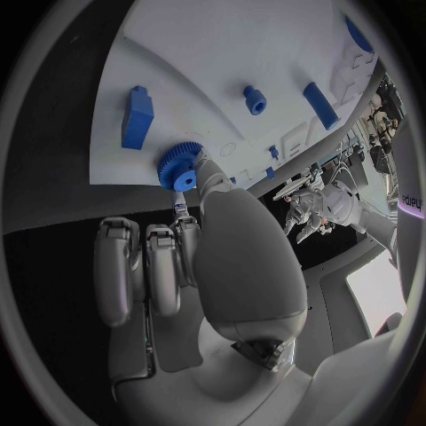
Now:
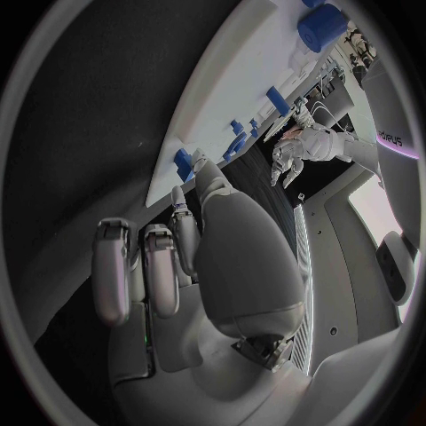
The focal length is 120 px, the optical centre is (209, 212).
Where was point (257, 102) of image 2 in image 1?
[294, 97]
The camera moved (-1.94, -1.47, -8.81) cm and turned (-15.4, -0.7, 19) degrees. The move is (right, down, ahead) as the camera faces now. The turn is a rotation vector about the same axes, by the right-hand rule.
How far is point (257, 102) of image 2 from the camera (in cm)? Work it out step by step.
Same point in image 1: (294, 97)
Lens distortion: too large to triangulate
Depth ≈ 14.3 cm
